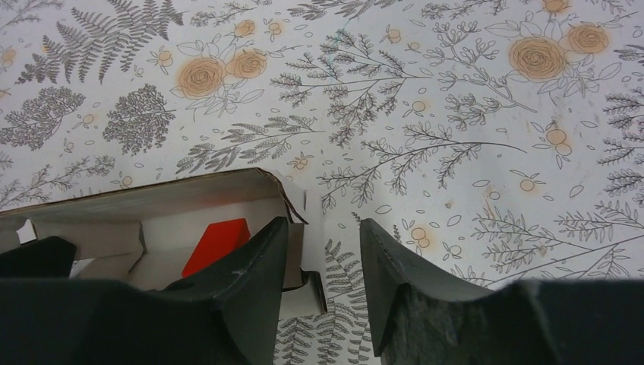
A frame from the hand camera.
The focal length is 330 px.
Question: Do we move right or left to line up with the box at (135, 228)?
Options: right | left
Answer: left

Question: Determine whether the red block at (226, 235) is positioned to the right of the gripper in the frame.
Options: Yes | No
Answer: No

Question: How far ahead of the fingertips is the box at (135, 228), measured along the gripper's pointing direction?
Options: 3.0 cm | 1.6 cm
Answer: 3.0 cm

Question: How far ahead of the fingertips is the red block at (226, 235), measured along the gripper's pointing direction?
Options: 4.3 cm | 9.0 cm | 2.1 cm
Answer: 2.1 cm

